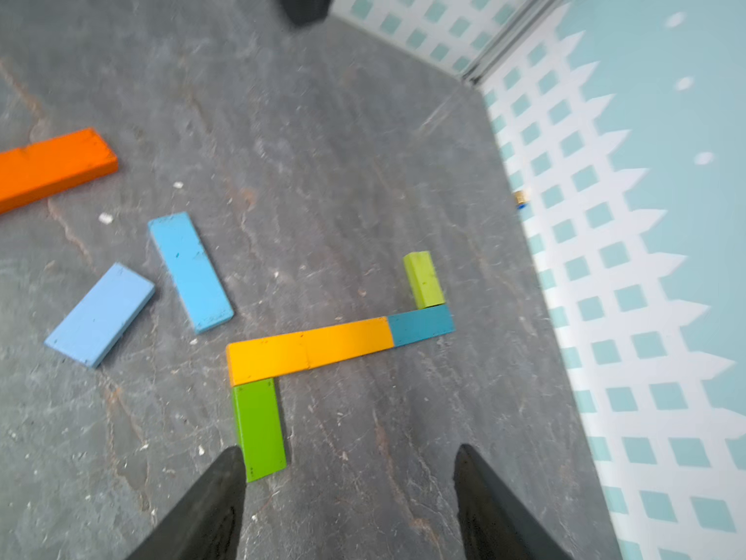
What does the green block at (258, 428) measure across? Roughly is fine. about 3 centimeters
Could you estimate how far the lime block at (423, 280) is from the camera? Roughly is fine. about 37 centimeters
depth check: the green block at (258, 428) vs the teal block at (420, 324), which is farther the teal block
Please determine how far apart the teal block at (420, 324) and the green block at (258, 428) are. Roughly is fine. about 19 centimeters
